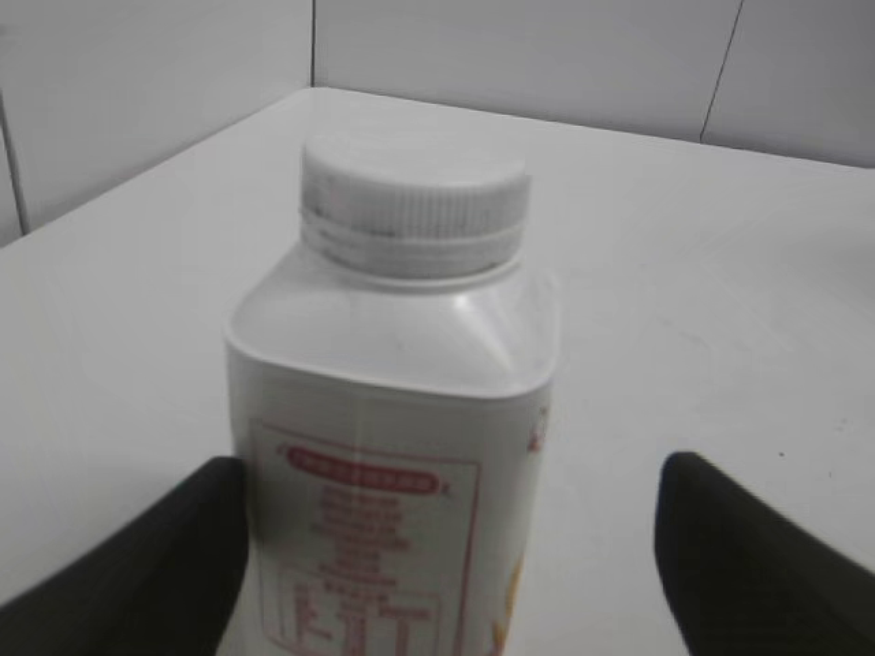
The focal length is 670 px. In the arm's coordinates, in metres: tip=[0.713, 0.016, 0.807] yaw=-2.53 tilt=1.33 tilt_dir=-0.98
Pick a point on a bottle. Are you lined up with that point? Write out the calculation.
Bottle: pixel (397, 410)
Spot straight below the gripper: (452, 504)
Error right in the image ~ -0.011 m
Error up in the image ~ -0.003 m
Image right, in the arm's axes = (cos(yaw), sin(yaw)) = (cos(-2.53), sin(-2.53)) = (-0.819, -0.574)
Image up, in the arm's axes = (-sin(yaw), cos(yaw)) = (0.574, -0.819)
Move = error right * image right + error up * image up = -0.011 * (-0.819, -0.574) + (-0.003) * (0.574, -0.819) = (0.007, 0.009) m
Target = tip + move = (0.713, 0.016) + (0.007, 0.009) = (0.720, 0.025) m
Distance to move = sqrt(0.007**2 + 0.009**2) = 0.011 m
Lined up (within 0.02 m)? 0.011 < 0.02, so yes
